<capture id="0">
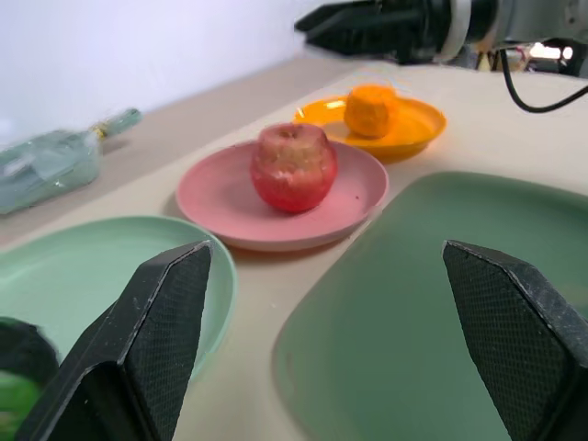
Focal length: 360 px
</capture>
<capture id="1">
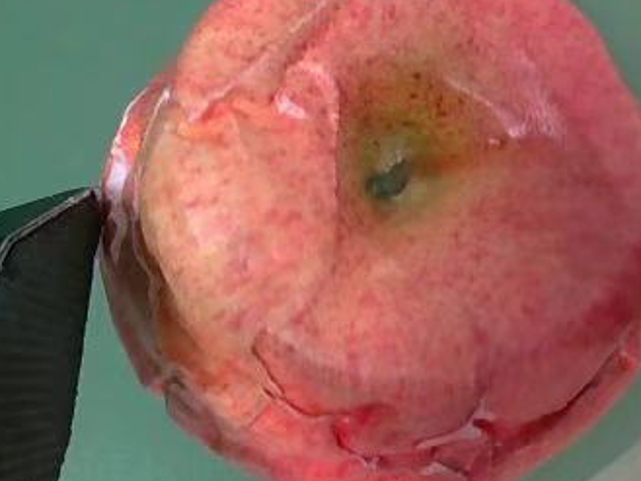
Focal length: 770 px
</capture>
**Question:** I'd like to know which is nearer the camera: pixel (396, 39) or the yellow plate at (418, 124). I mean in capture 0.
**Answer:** pixel (396, 39)

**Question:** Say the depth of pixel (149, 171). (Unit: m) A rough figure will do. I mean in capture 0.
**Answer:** 0.41 meters

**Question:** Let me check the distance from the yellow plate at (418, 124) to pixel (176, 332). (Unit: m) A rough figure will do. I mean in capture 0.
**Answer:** 0.46 meters

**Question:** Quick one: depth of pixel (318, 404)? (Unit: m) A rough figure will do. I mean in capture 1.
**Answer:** 0.08 meters

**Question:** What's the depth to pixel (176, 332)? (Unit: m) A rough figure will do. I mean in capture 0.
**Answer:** 0.08 meters

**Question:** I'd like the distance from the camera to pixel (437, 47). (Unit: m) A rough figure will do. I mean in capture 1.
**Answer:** 0.08 meters

